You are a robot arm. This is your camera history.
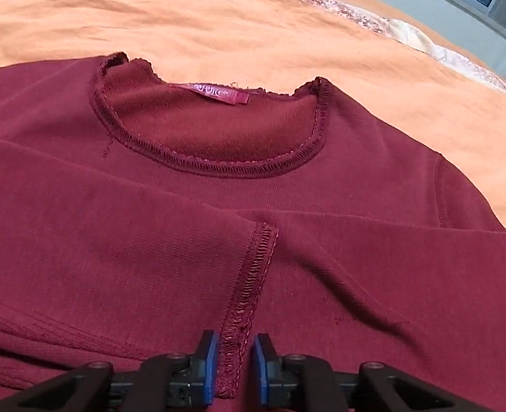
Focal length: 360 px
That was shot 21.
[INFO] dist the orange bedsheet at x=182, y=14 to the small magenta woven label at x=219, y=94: 0.14 m.
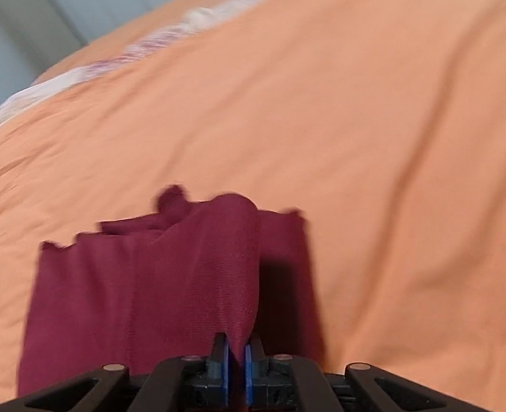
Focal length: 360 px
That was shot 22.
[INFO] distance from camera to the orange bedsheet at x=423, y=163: 0.27 m.
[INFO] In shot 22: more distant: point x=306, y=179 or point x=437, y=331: Point x=306, y=179.
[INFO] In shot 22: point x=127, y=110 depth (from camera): 0.52 m.
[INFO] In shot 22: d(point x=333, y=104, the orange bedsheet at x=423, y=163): 0.12 m.
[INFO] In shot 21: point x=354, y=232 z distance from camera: 0.19 m.
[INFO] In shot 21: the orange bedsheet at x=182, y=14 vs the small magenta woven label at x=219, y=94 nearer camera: The small magenta woven label.
